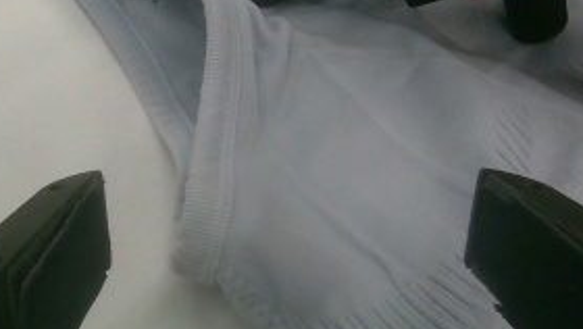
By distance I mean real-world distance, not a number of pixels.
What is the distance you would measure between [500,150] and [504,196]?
111 millimetres

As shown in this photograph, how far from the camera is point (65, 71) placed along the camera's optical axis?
0.177 metres

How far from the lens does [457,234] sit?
17.0 centimetres

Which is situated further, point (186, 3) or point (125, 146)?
point (186, 3)

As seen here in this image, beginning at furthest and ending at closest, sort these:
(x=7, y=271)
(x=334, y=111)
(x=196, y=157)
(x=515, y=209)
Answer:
(x=334, y=111), (x=196, y=157), (x=515, y=209), (x=7, y=271)

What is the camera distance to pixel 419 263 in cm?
16.1

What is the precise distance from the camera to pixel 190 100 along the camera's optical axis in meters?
0.187

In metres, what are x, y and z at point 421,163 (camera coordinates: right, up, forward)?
(0.050, 0.000, 0.184)

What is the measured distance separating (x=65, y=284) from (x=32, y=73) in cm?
13.1

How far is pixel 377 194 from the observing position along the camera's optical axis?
0.171 metres

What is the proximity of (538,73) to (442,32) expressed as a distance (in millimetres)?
49

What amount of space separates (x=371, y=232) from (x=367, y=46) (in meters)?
0.090

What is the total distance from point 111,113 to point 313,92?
83mm

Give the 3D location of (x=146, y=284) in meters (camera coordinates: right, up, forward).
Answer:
(-0.050, -0.041, 0.150)

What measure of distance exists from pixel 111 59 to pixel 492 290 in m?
0.164

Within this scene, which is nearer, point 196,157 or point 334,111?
point 196,157

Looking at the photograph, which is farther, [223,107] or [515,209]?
[223,107]

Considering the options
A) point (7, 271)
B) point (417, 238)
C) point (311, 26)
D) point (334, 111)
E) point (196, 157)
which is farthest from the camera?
point (311, 26)

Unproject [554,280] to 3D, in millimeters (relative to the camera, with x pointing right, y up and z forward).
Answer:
(42, -19, 78)

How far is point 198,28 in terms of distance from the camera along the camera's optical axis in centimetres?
20.3

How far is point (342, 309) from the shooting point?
146 mm

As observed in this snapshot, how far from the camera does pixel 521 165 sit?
0.622 ft

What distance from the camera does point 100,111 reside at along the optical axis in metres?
0.173
